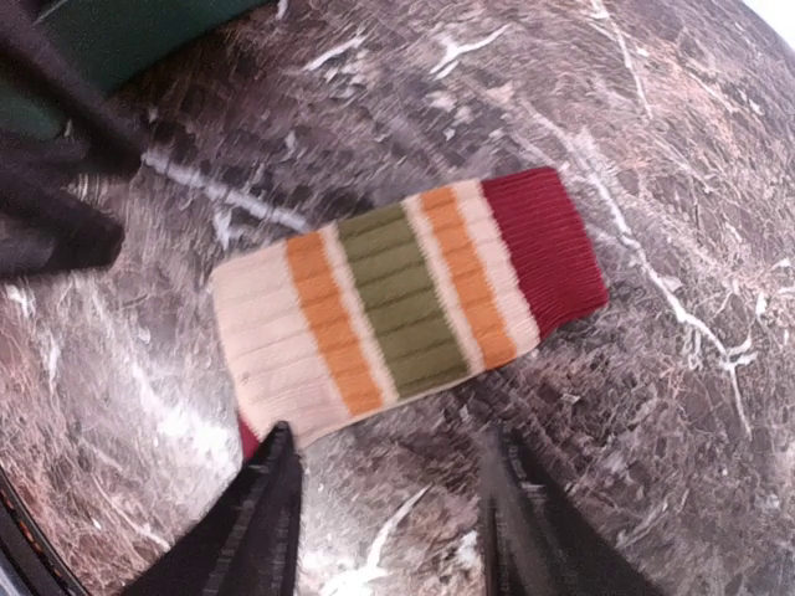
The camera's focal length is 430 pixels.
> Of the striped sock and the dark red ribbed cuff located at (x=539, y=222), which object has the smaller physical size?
The dark red ribbed cuff.
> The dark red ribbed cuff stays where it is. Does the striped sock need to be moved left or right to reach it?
Right.
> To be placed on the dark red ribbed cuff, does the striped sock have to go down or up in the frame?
Up.
